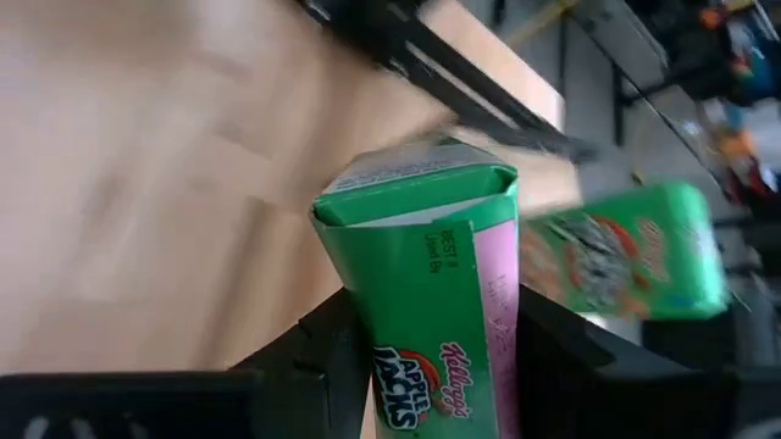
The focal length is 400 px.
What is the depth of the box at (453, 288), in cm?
7.9
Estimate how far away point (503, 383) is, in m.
0.079
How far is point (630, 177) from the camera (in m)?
2.909
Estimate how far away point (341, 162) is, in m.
0.414
